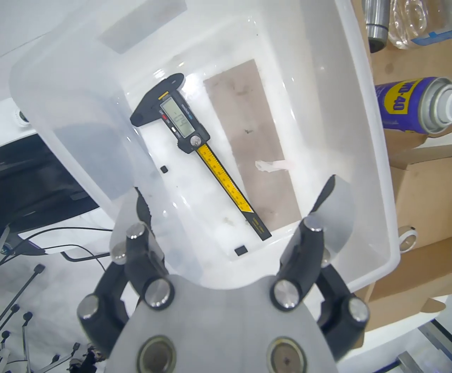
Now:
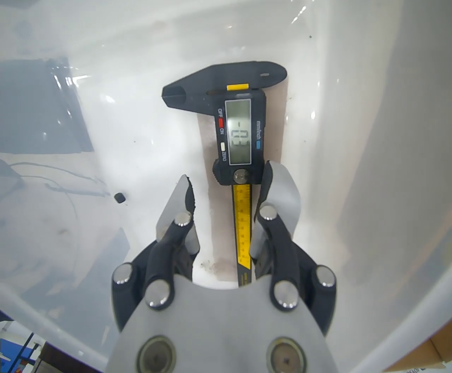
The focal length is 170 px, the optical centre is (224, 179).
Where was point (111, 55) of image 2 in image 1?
[150, 80]
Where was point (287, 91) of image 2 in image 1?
[256, 67]
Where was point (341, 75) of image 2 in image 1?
[281, 46]
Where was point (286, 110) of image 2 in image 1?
[260, 76]
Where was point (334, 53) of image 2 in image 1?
[272, 36]
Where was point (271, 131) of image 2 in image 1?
[256, 92]
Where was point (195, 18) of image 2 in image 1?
[194, 45]
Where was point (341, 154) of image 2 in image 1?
[304, 90]
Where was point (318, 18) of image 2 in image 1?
[257, 22]
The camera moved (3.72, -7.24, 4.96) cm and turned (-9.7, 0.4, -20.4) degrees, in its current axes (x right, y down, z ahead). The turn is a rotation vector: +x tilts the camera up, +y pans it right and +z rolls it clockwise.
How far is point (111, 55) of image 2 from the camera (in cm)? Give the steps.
Match in image 1: (150, 80)
Lens distortion: too large to triangulate
Estimated depth ≈ 9.8 cm
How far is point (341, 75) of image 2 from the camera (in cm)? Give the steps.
Match in image 1: (281, 46)
Lens distortion: too large to triangulate
Estimated depth ≈ 9.6 cm
